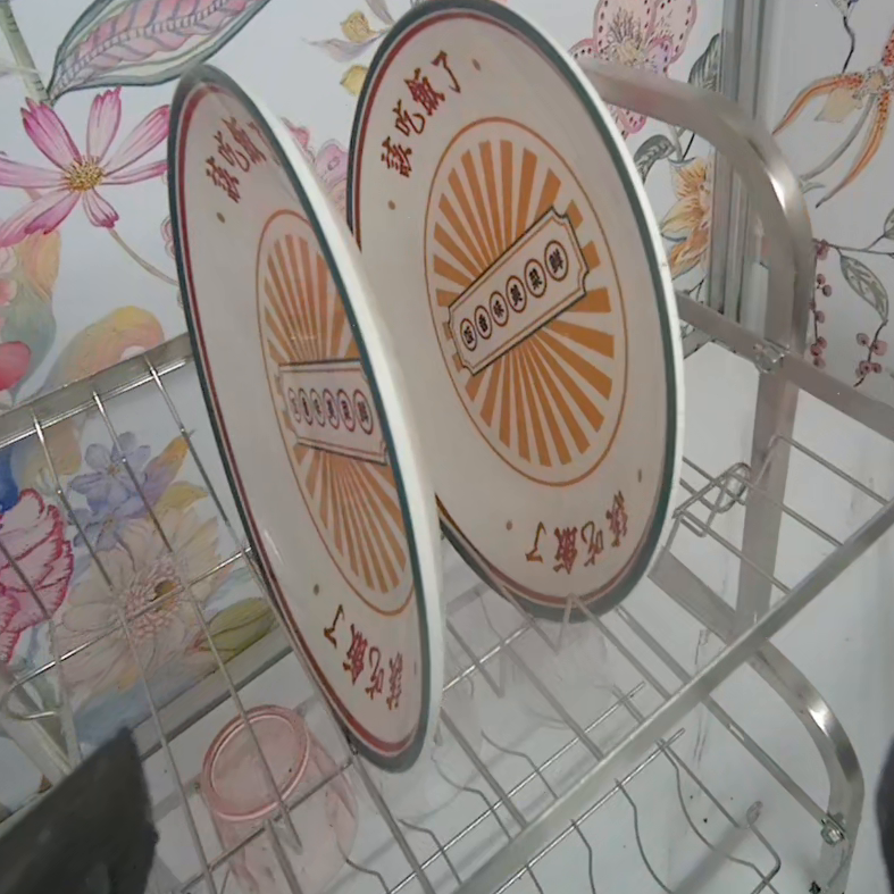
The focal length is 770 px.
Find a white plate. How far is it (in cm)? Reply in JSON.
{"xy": [499, 201], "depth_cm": 26.8}
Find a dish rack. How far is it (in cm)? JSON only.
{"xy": [628, 850], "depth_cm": 46.9}
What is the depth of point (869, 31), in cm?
67.1
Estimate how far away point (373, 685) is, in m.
0.246
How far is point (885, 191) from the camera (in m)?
0.720
